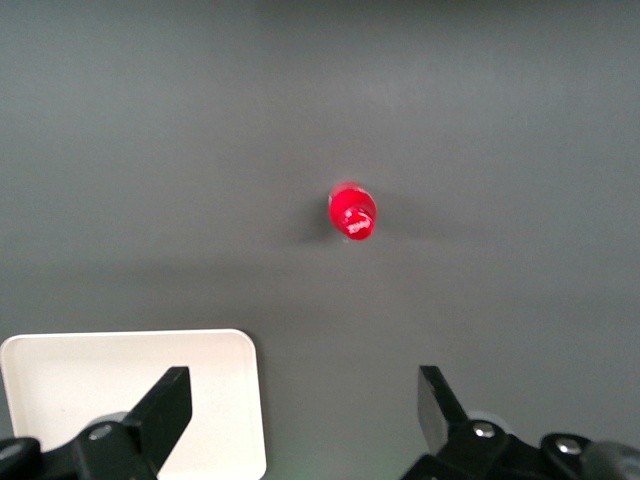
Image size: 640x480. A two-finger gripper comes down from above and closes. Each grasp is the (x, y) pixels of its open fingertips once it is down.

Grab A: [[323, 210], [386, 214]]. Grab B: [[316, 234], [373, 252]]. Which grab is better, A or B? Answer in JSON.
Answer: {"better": "A", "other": "slips"}

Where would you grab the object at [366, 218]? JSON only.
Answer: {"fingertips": [[326, 210], [382, 223]]}

